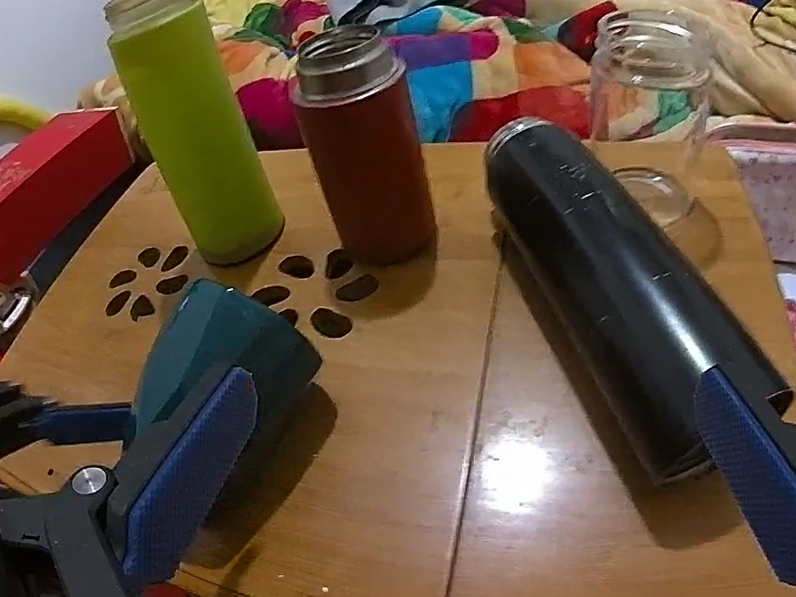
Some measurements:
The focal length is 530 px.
the red-brown bottle at (352, 105) width, estimated: 5.6 cm
the red box depth (from camera): 48.6 cm
measured depth of the red-brown bottle at (352, 105): 23.5 cm
range the red box at (46, 182) to the red-brown bottle at (352, 105): 53.0 cm
